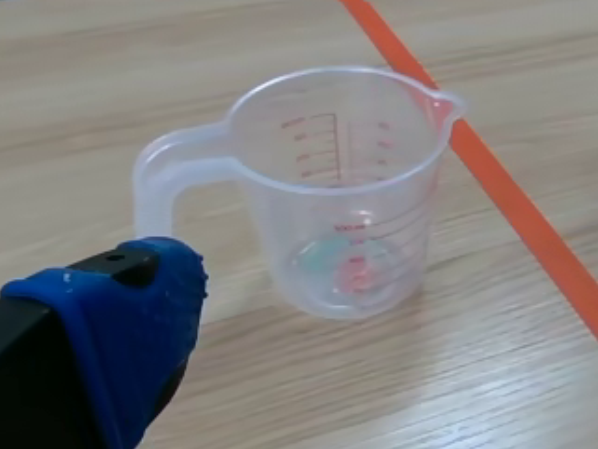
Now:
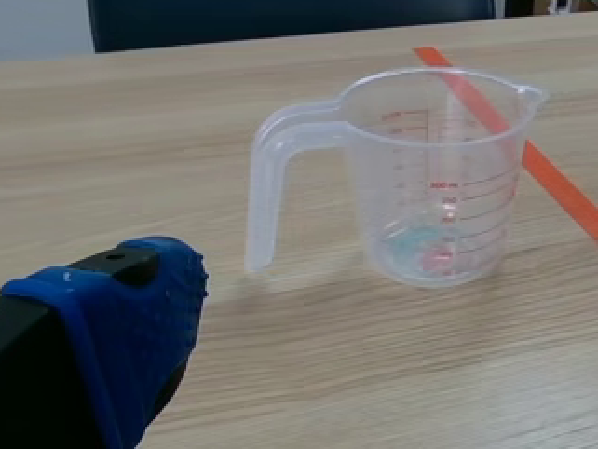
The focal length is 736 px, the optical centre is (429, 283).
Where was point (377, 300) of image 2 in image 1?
[287, 336]
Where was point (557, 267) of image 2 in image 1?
[484, 280]
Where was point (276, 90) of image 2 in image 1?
[176, 50]
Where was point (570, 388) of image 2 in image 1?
[494, 439]
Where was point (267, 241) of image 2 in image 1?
hidden
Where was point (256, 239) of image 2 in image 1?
hidden
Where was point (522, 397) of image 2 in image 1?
out of view
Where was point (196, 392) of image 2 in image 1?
out of view
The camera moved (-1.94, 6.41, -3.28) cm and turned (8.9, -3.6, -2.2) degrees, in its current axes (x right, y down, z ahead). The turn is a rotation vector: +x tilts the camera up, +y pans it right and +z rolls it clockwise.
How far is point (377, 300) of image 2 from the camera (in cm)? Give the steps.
In image 1: (287, 336)
Lens distortion: small
Without the rotation = (287, 336) rotated by (-8.9, 3.6, 2.2) degrees = (328, 447)
Shift in y = 447 - 300 = 147 px
Pixels from centre = 447 - 283 = 164 px
Depth = (focal length · move down - pixels from centre · move ahead) / shift = (736 · 6.41 - 164 · (-3.28)) / 147 = (4717.76 - (-537.92)) / 147 = 5255.68 / 147 = 35.8 cm
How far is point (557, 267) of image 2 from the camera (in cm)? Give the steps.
In image 1: (484, 280)
Lens distortion: small
Without the rotation = (484, 280) rotated by (-8.9, 3.6, 2.2) degrees = (530, 399)
Shift in y = 399 - 267 = 132 px
Pixels from centre = 399 - 283 = 116 px
Depth = (focal length · move down - pixels from centre · move ahead) / shift = (736 · 6.41 - 116 · (-3.28)) / 132 = (4717.76 - (-380.48)) / 132 = 5098.24 / 132 = 38.6 cm
